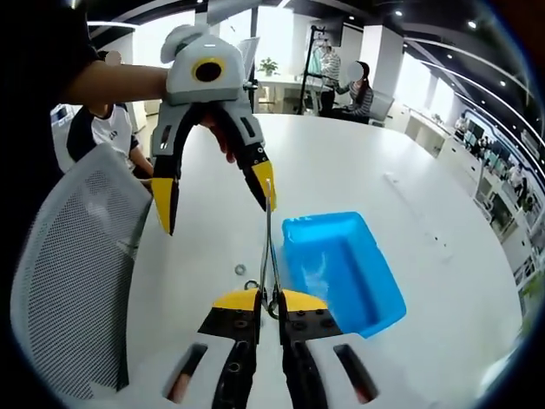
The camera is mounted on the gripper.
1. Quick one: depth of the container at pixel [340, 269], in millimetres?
240 mm
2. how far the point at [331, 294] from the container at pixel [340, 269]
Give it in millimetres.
42 mm
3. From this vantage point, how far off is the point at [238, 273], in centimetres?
22.8 cm
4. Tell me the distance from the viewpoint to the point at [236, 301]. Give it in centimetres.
8.6 cm
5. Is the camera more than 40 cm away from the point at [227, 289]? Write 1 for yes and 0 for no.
0
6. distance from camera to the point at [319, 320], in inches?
2.7 in
